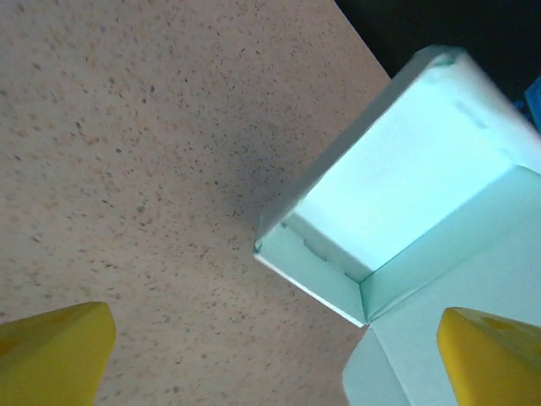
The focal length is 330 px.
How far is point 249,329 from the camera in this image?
0.257 meters

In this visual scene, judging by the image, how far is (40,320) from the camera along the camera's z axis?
78 millimetres

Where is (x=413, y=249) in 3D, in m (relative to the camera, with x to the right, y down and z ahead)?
(0.099, 0.032, 0.226)

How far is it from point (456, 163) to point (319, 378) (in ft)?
0.750

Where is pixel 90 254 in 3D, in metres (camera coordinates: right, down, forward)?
(-0.103, 0.030, 0.187)

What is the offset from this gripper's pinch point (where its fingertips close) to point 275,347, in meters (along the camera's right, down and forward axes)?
(0.003, 0.086, 0.180)

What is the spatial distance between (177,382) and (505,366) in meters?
0.199

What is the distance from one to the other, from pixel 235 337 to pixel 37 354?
0.641 feet

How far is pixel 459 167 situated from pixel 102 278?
0.716 ft

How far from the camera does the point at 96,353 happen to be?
8.6 centimetres

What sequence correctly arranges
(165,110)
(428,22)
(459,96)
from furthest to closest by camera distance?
(428,22)
(165,110)
(459,96)

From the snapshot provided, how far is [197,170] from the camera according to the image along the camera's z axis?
24.4cm

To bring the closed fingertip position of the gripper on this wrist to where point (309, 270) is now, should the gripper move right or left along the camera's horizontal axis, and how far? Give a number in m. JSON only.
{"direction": "right", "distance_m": 0.026}

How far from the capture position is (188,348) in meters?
0.220

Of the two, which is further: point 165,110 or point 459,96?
point 165,110

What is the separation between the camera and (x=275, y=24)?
0.327 metres

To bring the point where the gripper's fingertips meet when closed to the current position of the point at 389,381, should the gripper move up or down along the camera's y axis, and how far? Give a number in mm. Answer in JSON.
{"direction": "down", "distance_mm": 72}

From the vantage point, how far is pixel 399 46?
481 millimetres

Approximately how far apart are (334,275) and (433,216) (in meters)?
0.079

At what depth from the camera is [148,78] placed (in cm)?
22.6

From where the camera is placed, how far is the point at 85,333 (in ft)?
0.267

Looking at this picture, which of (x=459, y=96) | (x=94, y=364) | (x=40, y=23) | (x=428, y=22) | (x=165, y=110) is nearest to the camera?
(x=94, y=364)

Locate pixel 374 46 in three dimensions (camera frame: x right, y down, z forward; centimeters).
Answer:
(15.4, -23.3, 48.6)

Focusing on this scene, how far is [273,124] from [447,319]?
24.6cm

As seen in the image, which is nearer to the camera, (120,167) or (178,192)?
(120,167)

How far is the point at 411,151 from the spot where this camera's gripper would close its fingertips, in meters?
0.137

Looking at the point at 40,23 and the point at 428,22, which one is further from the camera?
the point at 428,22
